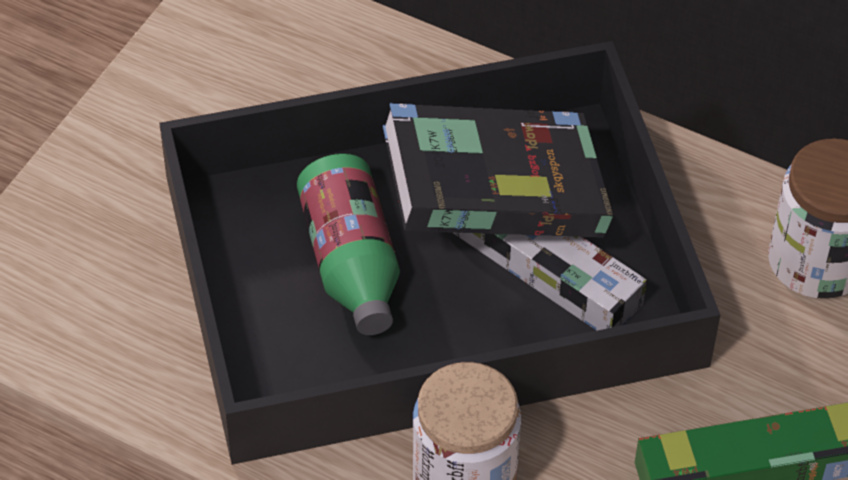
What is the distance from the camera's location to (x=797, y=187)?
182.6 cm

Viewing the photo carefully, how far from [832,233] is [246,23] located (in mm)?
590

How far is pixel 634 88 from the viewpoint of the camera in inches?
94.76

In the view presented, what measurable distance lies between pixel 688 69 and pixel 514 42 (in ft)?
0.69

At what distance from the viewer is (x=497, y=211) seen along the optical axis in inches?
71.79

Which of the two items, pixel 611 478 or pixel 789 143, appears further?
pixel 789 143

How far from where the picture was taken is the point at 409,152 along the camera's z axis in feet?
6.05

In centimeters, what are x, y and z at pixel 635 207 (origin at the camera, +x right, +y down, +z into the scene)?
(18.3, -2.8, 195.8)

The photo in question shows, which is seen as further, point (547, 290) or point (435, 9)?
point (435, 9)

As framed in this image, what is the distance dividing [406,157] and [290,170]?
0.17m

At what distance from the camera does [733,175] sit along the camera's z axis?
1.98m

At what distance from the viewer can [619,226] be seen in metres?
1.95

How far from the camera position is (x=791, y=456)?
1767 mm

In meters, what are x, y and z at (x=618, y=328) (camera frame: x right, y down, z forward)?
(0.154, 0.070, 1.794)

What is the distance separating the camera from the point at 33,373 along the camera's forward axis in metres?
1.85

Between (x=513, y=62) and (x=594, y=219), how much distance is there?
7.36 inches

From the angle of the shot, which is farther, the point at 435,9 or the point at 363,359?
the point at 435,9
